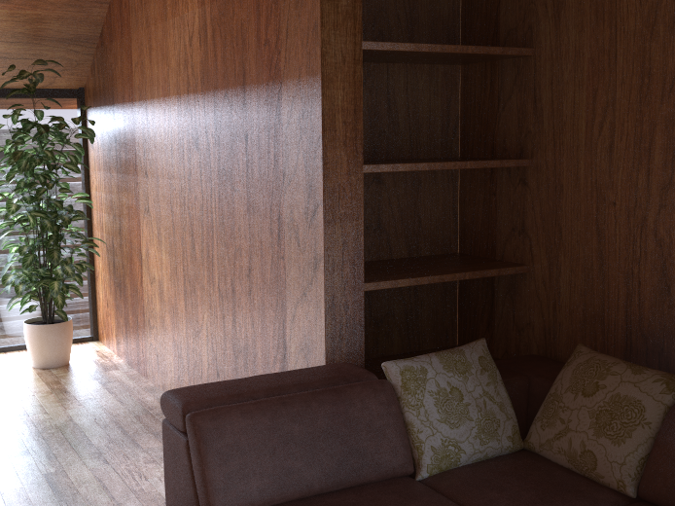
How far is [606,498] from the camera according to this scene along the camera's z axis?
2259mm

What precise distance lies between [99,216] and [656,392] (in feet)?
11.9

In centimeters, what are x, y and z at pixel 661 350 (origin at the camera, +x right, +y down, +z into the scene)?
(98, 30, 263)

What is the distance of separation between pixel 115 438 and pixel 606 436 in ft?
6.97

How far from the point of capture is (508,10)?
3.11m

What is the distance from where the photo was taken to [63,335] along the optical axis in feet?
15.5

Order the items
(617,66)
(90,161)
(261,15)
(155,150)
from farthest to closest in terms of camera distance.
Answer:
(90,161) > (155,150) > (261,15) > (617,66)

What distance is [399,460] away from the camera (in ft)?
7.84

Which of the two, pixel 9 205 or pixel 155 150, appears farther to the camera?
pixel 9 205

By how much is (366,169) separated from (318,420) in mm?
835

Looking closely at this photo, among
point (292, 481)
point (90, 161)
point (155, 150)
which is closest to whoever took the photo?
point (292, 481)

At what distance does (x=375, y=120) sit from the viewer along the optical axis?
3216mm

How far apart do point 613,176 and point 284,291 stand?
1.13 metres

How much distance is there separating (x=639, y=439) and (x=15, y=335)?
13.1 ft

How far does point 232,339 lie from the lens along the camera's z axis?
3407mm

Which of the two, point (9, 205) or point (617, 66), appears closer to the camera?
point (617, 66)

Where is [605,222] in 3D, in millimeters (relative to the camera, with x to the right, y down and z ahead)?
(858, -97, 2792)

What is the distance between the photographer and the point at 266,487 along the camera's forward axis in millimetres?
2191

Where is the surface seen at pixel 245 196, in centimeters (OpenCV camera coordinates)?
(-34, -21, 318)

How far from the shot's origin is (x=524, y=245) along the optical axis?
123 inches

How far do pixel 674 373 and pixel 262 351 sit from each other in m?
1.40

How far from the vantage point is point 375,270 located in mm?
3051

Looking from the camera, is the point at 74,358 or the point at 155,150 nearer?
the point at 155,150
